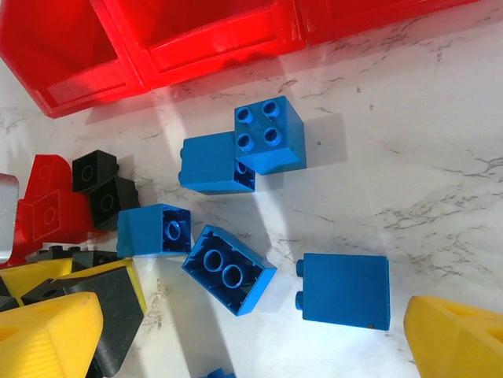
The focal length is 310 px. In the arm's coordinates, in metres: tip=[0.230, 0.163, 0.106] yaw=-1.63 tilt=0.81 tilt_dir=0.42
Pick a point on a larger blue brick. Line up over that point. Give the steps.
Larger blue brick: at (229, 269)
Going straight down, the gripper lands at: (309, 298)
Gap right in the image ≈ -0.051 m
Gap up in the image ≈ 0.014 m
Image right, in the arm's axes = (cos(yaw), sin(yaw)) = (cos(-1.63), sin(-1.63)) = (-0.059, -0.998)
Image up, in the arm's axes = (-sin(yaw), cos(yaw)) = (0.998, -0.059)
Move = gap right × image right + gap up × image up = -0.051 × (-0.059, -0.998) + 0.014 × (0.998, -0.059) = (0.017, 0.050) m
Goal = tip + move = (0.230, 0.163) + (0.017, 0.050) = (0.247, 0.213) m
Length of the move = √(0.017² + 0.050²) = 0.053 m
Lined up already (within 0.02 m)? 0.053 ≥ 0.02, so no
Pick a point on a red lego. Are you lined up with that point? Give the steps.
Red lego: at (51, 171)
Going straight down, the gripper lands at: (309, 298)
Gap right in the image ≈ -0.226 m
Gap up in the image ≈ 0.097 m
Image right, in the arm's axes = (cos(yaw), sin(yaw)) = (cos(-1.63), sin(-1.63)) = (-0.059, -0.998)
Image up, in the arm's axes = (-sin(yaw), cos(yaw)) = (0.998, -0.059)
Move = gap right × image right + gap up × image up = -0.226 × (-0.059, -0.998) + 0.097 × (0.998, -0.059) = (0.110, 0.220) m
Goal = tip + move = (0.230, 0.163) + (0.110, 0.220) = (0.340, 0.383) m
Length of the move = √(0.110² + 0.220²) = 0.246 m
Lined up (within 0.02 m)? 0.246 ≥ 0.02, so no
